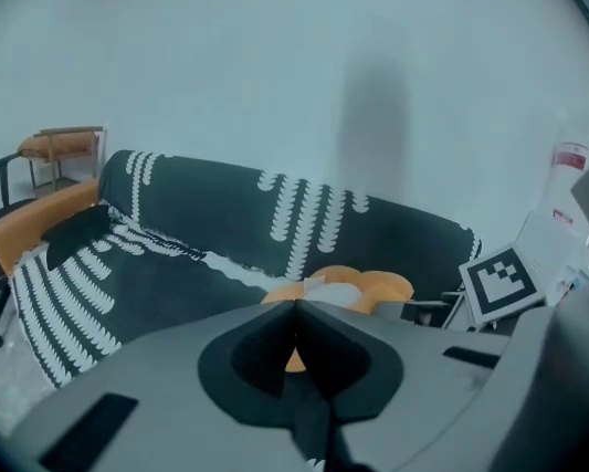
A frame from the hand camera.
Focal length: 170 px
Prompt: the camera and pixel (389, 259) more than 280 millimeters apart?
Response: Yep.

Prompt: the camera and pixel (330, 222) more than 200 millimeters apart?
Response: Yep.

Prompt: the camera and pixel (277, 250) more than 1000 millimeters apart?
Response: Nope.

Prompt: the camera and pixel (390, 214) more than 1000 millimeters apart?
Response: Nope.

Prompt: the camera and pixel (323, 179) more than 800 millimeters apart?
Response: Nope.

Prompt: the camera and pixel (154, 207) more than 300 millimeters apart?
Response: Yep.

